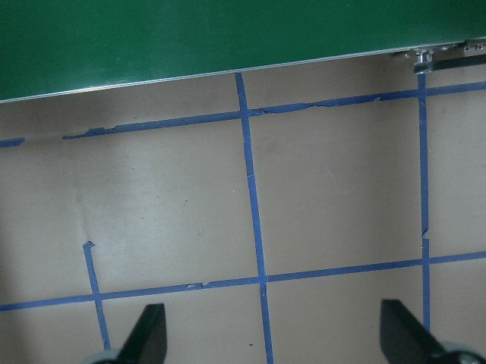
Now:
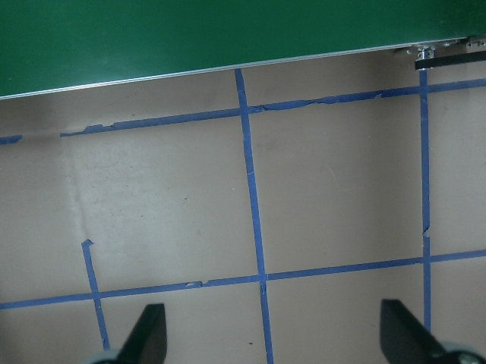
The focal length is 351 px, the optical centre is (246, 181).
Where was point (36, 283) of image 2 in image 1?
[37, 284]
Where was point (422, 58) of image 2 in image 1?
[420, 61]
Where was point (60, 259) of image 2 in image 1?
[61, 261]
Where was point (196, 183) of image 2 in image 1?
[196, 186]
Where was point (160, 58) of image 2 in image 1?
[161, 61]
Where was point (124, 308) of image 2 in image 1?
[125, 309]
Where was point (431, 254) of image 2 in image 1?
[430, 256]
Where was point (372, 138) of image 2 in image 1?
[371, 140]
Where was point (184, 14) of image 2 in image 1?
[184, 19]
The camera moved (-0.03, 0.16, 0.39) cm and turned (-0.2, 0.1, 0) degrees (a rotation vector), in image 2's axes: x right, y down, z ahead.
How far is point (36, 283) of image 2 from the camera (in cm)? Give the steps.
In image 1: (37, 284)
Lens distortion: small
With the camera's turn undone = (37, 284) rotated by (0.2, -0.1, 0) degrees = (36, 283)
Shift in x = 36 - 36 = 0 px, too small to triangulate
Depth ~ 51.3 cm
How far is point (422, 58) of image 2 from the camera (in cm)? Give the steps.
In image 1: (420, 61)
Lens distortion: small
With the camera's turn undone = (420, 61) rotated by (0.2, -0.1, 0) degrees = (419, 60)
Shift in x = 419 - 422 = -3 px, too small to triangulate
Depth ~ 41.5 cm
